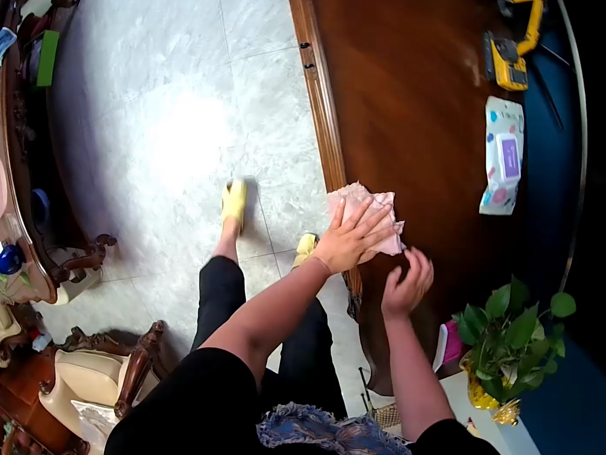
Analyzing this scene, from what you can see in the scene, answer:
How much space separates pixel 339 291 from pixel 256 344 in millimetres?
897

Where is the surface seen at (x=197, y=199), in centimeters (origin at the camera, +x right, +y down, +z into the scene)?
(-42.5, -11.2, 101.6)

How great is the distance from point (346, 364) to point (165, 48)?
1.771 metres

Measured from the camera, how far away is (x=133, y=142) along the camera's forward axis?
913 millimetres

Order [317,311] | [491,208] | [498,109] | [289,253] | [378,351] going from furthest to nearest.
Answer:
1. [289,253]
2. [317,311]
3. [378,351]
4. [491,208]
5. [498,109]

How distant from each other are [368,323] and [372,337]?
4.6cm

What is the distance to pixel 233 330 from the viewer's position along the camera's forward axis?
328 millimetres

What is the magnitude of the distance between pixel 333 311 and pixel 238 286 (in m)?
0.677

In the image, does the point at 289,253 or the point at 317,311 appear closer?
the point at 317,311

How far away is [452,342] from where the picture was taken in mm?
613

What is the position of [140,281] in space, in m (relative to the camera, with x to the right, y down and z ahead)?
(-0.816, 0.269, 1.139)

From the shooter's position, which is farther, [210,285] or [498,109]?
[210,285]

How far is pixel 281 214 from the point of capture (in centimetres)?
106.5

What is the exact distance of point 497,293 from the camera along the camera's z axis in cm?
42.0

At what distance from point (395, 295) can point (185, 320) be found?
111.8 centimetres

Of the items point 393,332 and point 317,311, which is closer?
point 393,332

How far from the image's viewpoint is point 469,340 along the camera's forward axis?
42.3 centimetres

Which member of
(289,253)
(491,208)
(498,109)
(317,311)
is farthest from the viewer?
(289,253)

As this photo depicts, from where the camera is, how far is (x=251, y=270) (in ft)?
3.717

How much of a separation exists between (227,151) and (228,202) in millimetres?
202

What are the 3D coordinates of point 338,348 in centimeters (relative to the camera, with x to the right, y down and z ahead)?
(18.9, 65.8, 133.7)

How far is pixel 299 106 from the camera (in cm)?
91.9

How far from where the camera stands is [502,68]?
1.156ft
